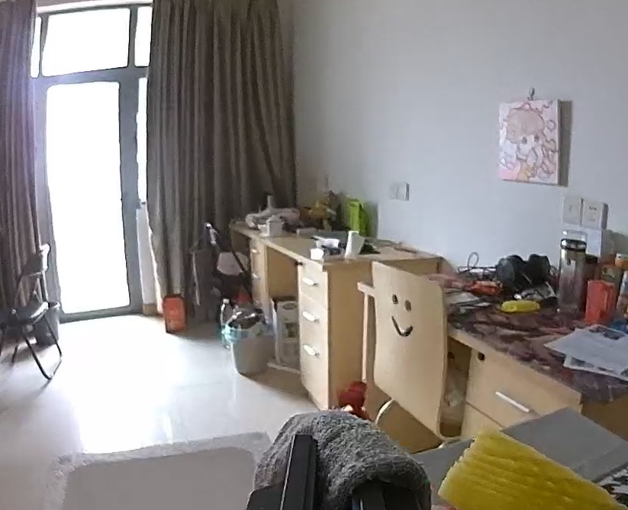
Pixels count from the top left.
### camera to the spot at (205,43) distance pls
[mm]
3444

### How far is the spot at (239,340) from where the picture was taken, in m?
2.538

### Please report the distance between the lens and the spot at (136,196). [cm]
359.0

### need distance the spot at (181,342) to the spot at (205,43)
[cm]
232.7

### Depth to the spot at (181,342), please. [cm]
304.9

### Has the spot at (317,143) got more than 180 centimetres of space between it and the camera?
Yep

